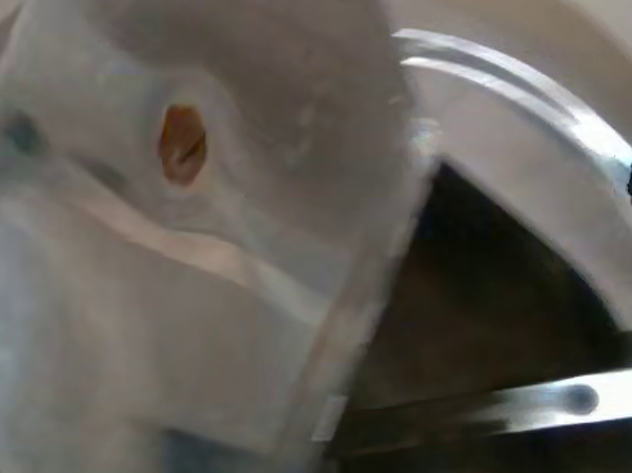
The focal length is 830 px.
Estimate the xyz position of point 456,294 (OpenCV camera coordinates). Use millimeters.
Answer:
(37, 15, 225)

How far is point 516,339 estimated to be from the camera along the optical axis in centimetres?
23.2

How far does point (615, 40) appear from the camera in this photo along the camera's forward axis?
0.909 ft

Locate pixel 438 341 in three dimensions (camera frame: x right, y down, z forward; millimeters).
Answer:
(31, 27, 219)

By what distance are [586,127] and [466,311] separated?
0.076 metres

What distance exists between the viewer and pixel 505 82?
24.5 cm

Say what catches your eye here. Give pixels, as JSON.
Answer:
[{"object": "stainless lid", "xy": [167, 261]}, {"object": "flat metal strip", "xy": [554, 402]}]

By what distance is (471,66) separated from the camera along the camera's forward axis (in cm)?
23.9

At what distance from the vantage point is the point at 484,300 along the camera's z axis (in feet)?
0.752

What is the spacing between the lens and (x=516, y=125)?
0.247 meters

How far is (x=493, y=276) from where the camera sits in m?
0.232

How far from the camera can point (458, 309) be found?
0.735 ft
